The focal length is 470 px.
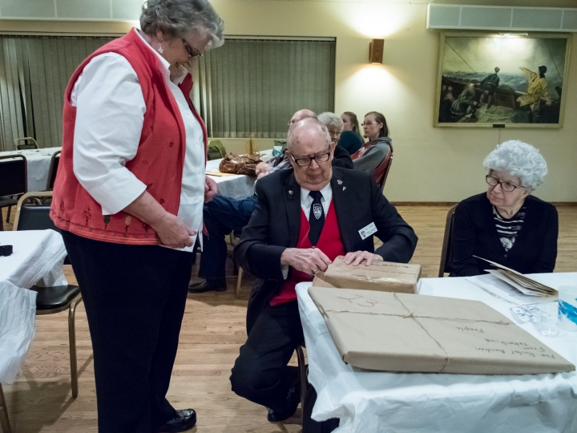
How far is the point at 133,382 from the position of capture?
1.41 metres

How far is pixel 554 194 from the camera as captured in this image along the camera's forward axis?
6664 mm

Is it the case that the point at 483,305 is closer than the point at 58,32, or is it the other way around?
the point at 483,305

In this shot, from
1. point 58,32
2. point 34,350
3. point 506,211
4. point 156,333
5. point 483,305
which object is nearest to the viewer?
point 483,305

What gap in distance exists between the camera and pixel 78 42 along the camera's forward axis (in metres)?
6.21

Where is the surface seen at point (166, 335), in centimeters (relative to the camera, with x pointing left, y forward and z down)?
(41, 159, 40)

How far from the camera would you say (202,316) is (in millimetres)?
2908

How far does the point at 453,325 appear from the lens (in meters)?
0.97

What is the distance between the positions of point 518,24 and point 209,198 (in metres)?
6.05

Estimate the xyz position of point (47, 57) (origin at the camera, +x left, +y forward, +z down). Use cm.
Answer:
(320, 625, -212)

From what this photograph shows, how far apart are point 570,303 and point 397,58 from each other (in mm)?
5696

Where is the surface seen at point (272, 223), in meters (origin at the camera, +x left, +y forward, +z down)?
(0.06, 1.67, 0.02)

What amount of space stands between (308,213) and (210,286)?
1.82 meters

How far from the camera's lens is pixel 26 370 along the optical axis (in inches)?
87.4

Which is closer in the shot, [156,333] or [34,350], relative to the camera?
[156,333]

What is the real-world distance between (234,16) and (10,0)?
2.80 m

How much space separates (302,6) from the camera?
618 centimetres

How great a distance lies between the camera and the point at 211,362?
234 centimetres

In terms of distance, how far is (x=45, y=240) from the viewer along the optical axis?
1873 millimetres

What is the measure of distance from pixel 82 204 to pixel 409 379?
893mm

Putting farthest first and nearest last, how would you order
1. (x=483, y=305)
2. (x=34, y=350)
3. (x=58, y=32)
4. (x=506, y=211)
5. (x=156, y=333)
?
(x=58, y=32) → (x=34, y=350) → (x=506, y=211) → (x=156, y=333) → (x=483, y=305)

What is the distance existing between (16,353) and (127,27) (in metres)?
5.70

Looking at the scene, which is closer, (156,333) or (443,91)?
(156,333)
